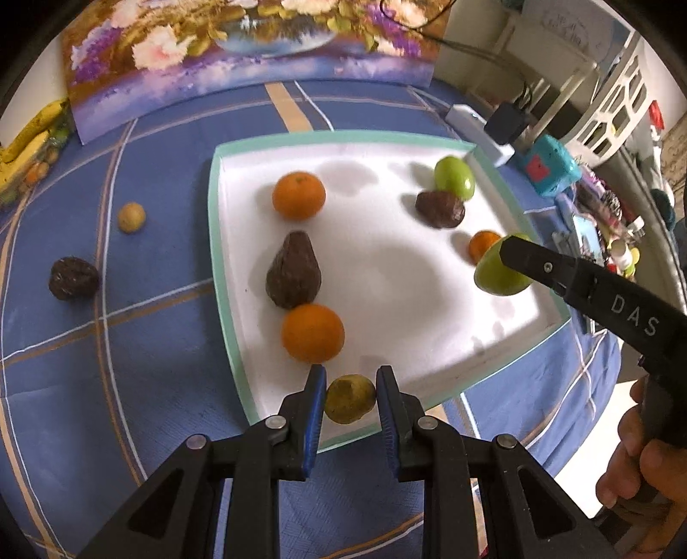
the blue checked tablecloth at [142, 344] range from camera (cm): 13.9
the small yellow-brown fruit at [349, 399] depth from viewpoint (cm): 11.3
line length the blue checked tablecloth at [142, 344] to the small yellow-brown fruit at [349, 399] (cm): 14.4
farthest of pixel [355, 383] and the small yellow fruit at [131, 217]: small yellow fruit at [131, 217]
